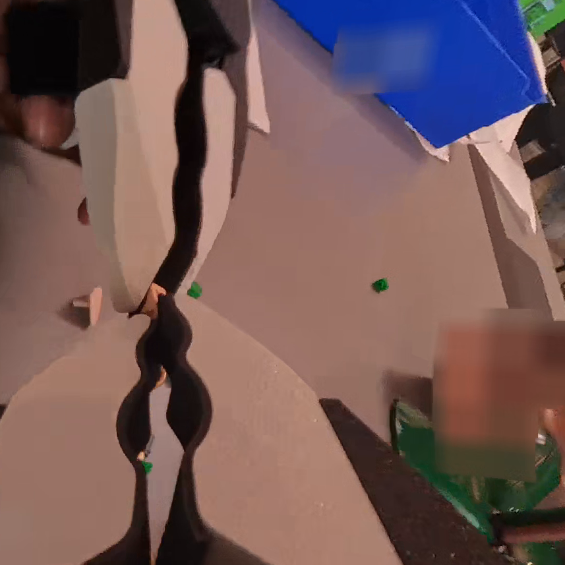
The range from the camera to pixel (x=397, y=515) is 75 millimeters.
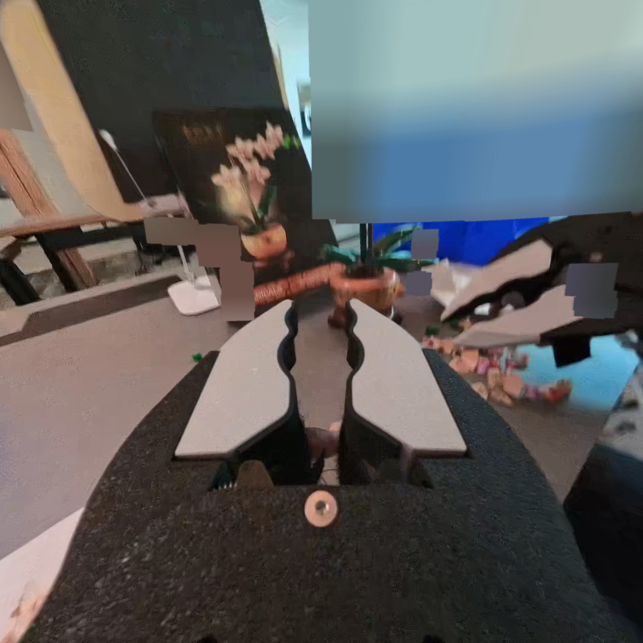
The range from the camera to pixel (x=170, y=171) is 338 millimeters.
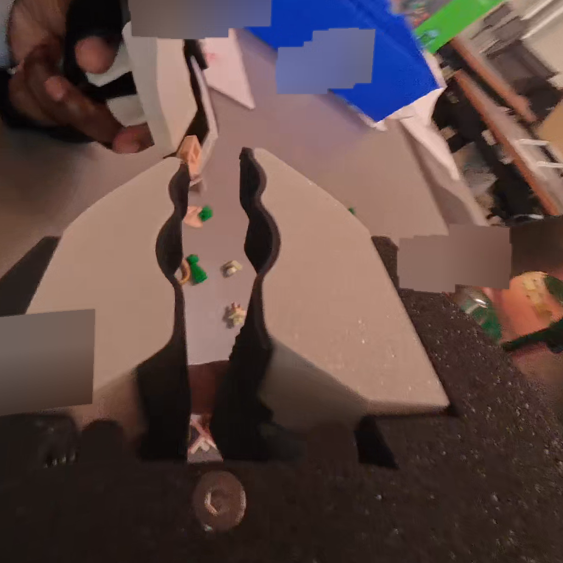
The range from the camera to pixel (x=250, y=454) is 225 millimeters.
